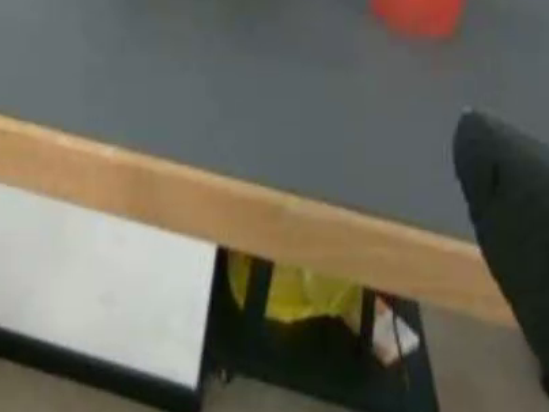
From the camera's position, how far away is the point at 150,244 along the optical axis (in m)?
1.130

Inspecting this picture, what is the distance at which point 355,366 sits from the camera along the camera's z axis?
4.397ft

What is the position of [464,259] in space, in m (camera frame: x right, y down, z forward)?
(0.070, 0.014, 0.268)

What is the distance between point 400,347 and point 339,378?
0.501ft

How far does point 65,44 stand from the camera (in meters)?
0.316

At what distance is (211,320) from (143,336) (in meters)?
0.164

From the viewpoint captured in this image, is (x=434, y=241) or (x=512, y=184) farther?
(x=434, y=241)

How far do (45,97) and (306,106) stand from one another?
0.407 feet

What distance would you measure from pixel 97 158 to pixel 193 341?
38.08 inches

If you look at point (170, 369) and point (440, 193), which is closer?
point (440, 193)

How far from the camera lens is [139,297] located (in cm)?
117.0

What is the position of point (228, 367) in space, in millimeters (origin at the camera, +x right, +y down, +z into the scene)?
(-88, 223, 1267)

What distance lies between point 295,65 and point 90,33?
110 millimetres

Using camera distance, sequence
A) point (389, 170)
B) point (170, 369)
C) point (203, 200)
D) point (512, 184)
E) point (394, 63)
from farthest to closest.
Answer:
point (170, 369) > point (394, 63) > point (389, 170) > point (203, 200) > point (512, 184)

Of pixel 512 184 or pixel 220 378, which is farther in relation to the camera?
pixel 220 378

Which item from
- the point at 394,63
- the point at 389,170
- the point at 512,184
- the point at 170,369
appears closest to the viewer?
the point at 512,184

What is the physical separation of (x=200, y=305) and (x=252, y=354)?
6.63 inches

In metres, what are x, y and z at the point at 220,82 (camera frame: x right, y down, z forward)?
(-0.026, -0.046, 0.324)

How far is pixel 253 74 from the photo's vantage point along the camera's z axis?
33.8 cm

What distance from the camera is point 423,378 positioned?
53.83 inches

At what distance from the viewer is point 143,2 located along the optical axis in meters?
0.378

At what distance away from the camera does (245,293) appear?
1.357 meters

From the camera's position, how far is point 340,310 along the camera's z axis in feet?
4.633
